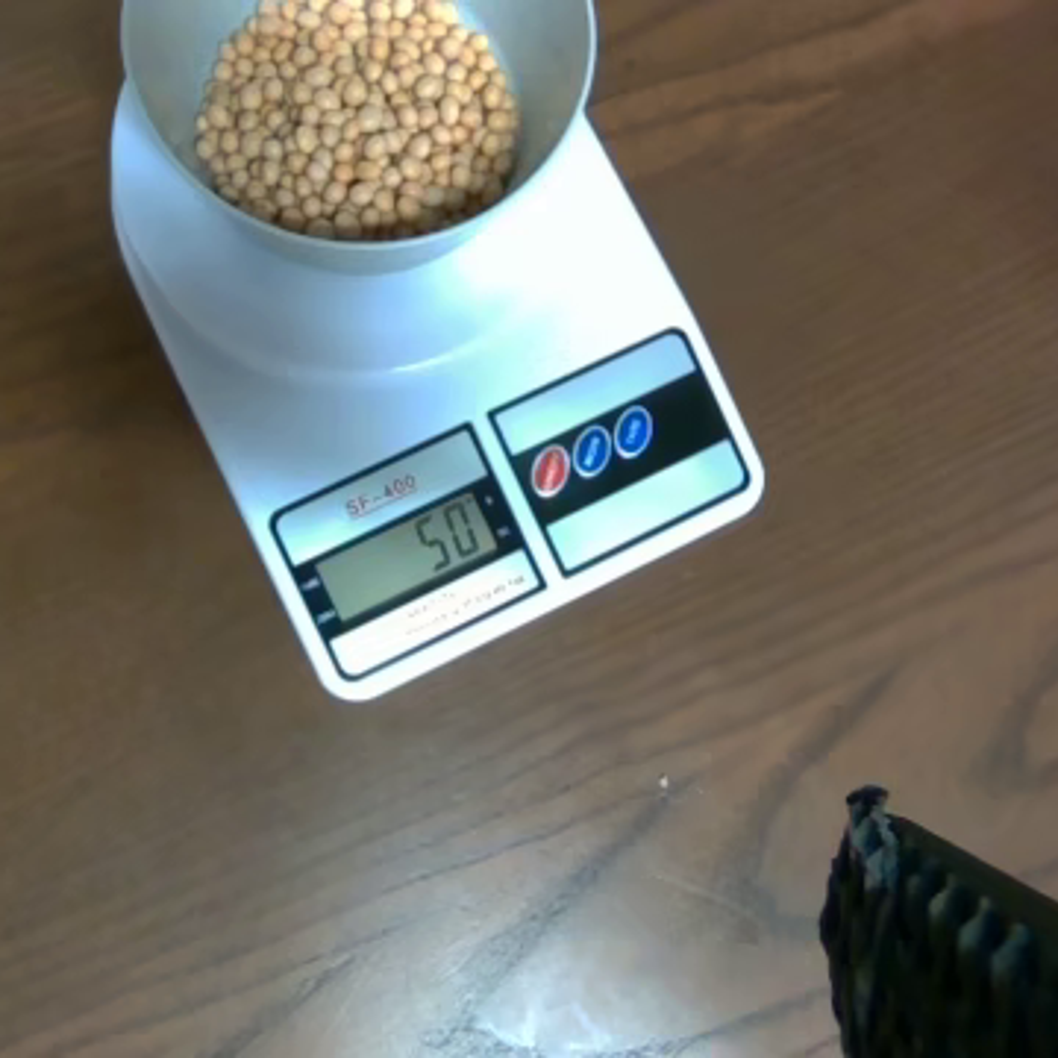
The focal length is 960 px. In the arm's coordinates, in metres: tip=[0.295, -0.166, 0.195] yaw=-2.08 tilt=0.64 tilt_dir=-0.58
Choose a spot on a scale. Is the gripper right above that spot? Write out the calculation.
Scale: pixel (471, 421)
Where the gripper would land: (351, 757)
Error right in the image ≈ 0.034 m
Error up in the image ≈ 0.101 m
Image right, in the arm's axes = (cos(yaw), sin(yaw)) = (cos(-2.08), sin(-2.08)) = (-0.487, -0.873)
Image up, in the arm's axes = (-sin(yaw), cos(yaw)) = (0.873, -0.487)
Move = error right * image right + error up * image up = 0.034 * (-0.487, -0.873) + 0.101 * (0.873, -0.487) = (0.072, -0.079) m
Goal = tip + move = (0.295, -0.166) + (0.072, -0.079) = (0.367, -0.245) m
Length of the move = sqrt(0.072^2 + (-0.079)^2) = 0.107 m
Lined up (within 0.02 m)? 0.107 >= 0.02, so no
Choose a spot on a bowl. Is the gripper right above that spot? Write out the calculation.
Bowl: pixel (177, 77)
Where the gripper would land: (351, 757)
Error right in the image ≈ -0.051 m
Error up in the image ≈ 0.181 m
Image right, in the arm's axes = (cos(yaw), sin(yaw)) = (cos(-2.08), sin(-2.08)) = (-0.487, -0.873)
Image up, in the arm's axes = (-sin(yaw), cos(yaw)) = (0.873, -0.487)
Move = error right * image right + error up * image up = -0.051 * (-0.487, -0.873) + 0.181 * (0.873, -0.487) = (0.183, -0.044) m
Goal = tip + move = (0.295, -0.166) + (0.183, -0.044) = (0.478, -0.210) m
Length of the move = sqrt(0.183^2 + (-0.044)^2) = 0.188 m
Lined up (within 0.02 m)? 0.188 >= 0.02, so no
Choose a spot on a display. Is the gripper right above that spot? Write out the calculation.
Display: pixel (436, 545)
Where the gripper would land: (351, 757)
Error right in the image ≈ 0.024 m
Error up in the image ≈ 0.063 m
Image right, in the arm's axes = (cos(yaw), sin(yaw)) = (cos(-2.08), sin(-2.08)) = (-0.487, -0.873)
Image up, in the arm's axes = (-sin(yaw), cos(yaw)) = (0.873, -0.487)
Move = error right * image right + error up * image up = 0.024 * (-0.487, -0.873) + 0.063 * (0.873, -0.487) = (0.043, -0.052) m
Goal = tip + move = (0.295, -0.166) + (0.043, -0.052) = (0.338, -0.218) m
Length of the move = sqrt(0.043^2 + (-0.052)^2) = 0.067 m
Lined up (within 0.02 m)? 0.067 >= 0.02, so no
